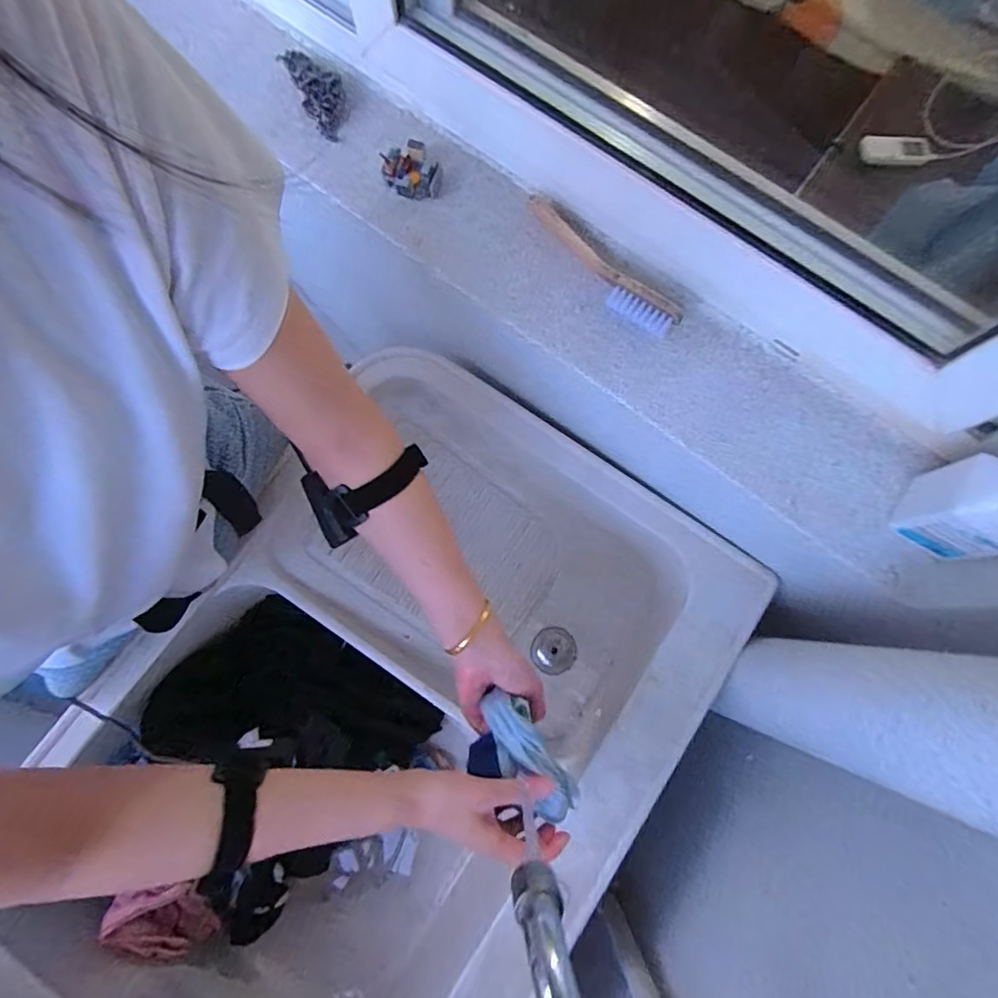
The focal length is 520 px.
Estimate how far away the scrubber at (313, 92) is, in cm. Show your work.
Edge pixels: (288, 49), (337, 142)
True span across the line of sight: about 11.7 cm
Span in pixels = sqrt((337 - 288)^2 + (142 - 49)^2) = 105 px
Distance from the camera = focal length * true span / span in pixels = 520 * 11.7 / 105 = 57.9 cm
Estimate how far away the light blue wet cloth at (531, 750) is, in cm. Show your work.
Edge pixels: (485, 693), (565, 820)
True span across the line of sight: about 13.2 cm
Span in pixels = sqrt((565 - 485)^2 + (820 - 693)^2) = 150 px
Distance from the camera = focal length * true span / span in pixels = 520 * 13.2 / 150 = 45.8 cm
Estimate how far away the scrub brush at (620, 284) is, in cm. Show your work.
Edge pixels: (528, 201), (677, 324)
True span across the line of sight: about 20.1 cm
Span in pixels = sqrt((677 - 528)^2 + (324 - 201)^2) = 193 px
Distance from the camera = focal length * true span / span in pixels = 520 * 20.1 / 193 = 54.2 cm
